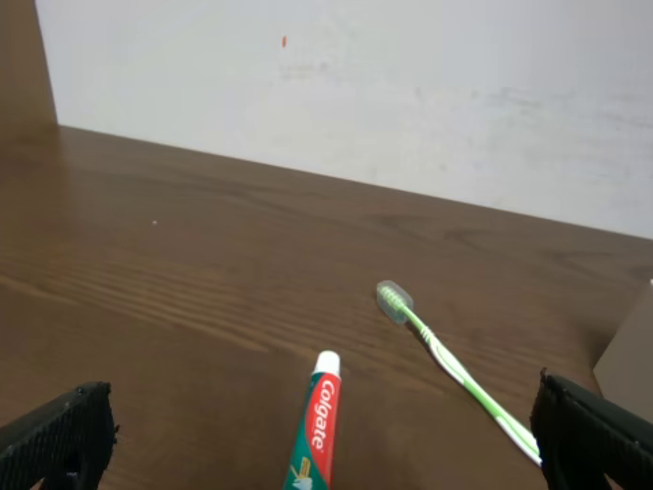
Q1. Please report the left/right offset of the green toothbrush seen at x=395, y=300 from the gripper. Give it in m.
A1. right 0.067 m

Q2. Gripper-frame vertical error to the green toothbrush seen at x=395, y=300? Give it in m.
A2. down 0.129 m

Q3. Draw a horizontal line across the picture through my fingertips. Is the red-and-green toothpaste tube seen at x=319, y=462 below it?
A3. yes

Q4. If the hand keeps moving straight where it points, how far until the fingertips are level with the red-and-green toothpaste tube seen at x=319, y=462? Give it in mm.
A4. 93 mm

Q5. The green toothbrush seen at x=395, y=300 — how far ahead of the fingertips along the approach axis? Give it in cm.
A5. 23.9 cm

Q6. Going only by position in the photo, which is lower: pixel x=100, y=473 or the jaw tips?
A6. pixel x=100, y=473

